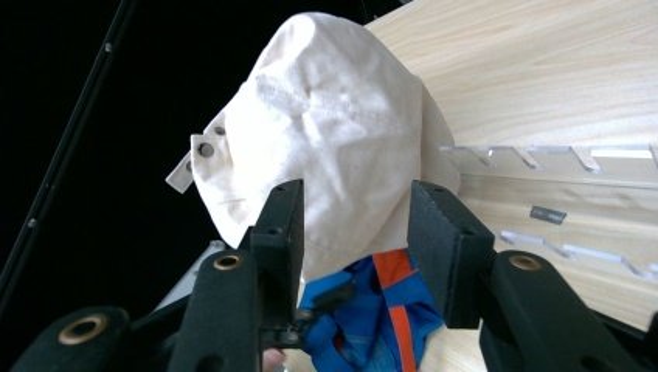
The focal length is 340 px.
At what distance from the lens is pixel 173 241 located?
113.5 cm

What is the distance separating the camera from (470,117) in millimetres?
362

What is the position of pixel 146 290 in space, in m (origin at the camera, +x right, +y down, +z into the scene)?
(-0.599, 0.344, 1.108)

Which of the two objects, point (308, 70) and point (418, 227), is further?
point (308, 70)

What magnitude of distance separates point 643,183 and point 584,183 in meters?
0.03

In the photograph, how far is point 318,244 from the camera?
0.704 ft

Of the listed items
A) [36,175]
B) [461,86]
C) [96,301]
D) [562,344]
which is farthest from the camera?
[96,301]

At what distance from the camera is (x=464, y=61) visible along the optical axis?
0.39 meters

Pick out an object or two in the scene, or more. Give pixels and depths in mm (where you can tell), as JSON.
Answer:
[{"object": "blue cap", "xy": [365, 318], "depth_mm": 349}, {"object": "white cap", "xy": [326, 146]}]

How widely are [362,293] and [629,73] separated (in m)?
0.30

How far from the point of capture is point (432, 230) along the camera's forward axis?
0.09m

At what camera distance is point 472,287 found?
78mm

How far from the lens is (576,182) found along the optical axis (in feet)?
0.86

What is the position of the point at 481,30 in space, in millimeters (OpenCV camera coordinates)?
(177, -180, 384)

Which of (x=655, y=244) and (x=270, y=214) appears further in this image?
(x=655, y=244)

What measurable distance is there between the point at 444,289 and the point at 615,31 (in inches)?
12.64

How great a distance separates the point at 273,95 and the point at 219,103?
1046 mm

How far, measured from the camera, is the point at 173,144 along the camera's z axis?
1106 millimetres
